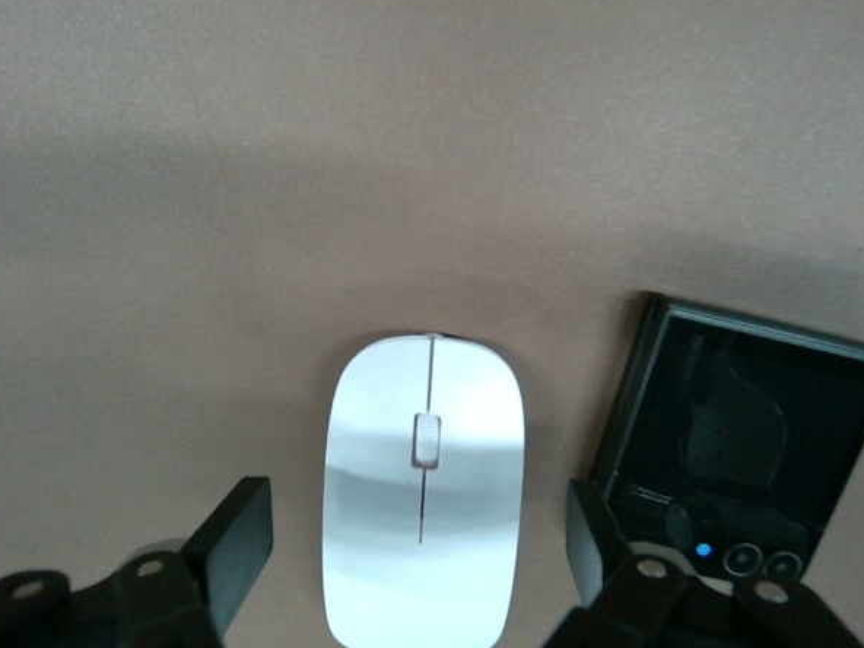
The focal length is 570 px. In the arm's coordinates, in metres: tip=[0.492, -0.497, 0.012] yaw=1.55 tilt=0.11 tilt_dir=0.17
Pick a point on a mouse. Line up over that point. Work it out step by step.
Mouse: pixel (423, 488)
Going straight down, the gripper lands at: (418, 517)
Error right in the image: about 0.002 m
Error up in the image: about 0.014 m
Image right, in the arm's axes = (cos(yaw), sin(yaw)) = (cos(1.55), sin(1.55)) = (0.021, 1.000)
Image up, in the arm's axes = (-sin(yaw), cos(yaw)) = (-1.000, 0.021)
Move = error right * image right + error up * image up = 0.002 * (0.021, 1.000) + 0.014 * (-1.000, 0.021) = (-0.014, 0.002) m
Target = tip + move = (0.492, -0.497) + (-0.014, 0.002) = (0.478, -0.495) m
Length of the move = sqrt((-0.014)^2 + 0.002^2) = 0.014 m
Lined up to begin with (within 0.02 m)? 0.014 < 0.02, so yes
